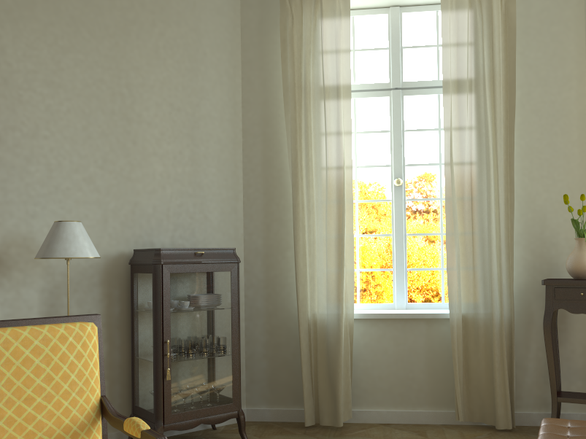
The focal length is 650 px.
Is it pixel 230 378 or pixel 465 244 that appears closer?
pixel 230 378

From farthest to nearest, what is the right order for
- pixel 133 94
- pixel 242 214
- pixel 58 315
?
pixel 242 214 → pixel 133 94 → pixel 58 315

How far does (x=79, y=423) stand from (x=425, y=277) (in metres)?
3.41

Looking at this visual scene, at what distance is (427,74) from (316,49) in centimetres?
99

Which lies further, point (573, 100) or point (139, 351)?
point (573, 100)

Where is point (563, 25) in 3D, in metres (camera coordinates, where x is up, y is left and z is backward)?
(1.48, -2.07, -4.94)

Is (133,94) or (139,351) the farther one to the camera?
(133,94)

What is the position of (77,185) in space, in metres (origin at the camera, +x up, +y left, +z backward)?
(0.23, 1.48, -4.50)

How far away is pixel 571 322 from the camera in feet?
15.8

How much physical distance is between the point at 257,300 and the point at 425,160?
1.80 m

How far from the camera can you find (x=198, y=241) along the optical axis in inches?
197

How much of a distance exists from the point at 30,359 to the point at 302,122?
311 cm

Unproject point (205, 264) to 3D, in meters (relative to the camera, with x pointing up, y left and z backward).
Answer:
(-0.31, 0.60, -4.42)

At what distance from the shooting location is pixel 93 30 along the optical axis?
4.64 m

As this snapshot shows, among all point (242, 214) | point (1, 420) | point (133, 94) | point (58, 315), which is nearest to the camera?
point (1, 420)

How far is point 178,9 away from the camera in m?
5.03

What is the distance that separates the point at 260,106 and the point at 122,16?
123cm

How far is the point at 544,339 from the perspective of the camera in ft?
14.6

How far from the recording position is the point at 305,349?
490 cm

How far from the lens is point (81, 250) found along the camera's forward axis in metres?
3.89

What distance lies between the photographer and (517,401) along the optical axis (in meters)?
4.84

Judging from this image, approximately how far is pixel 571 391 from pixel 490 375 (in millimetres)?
585

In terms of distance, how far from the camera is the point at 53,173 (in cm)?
442
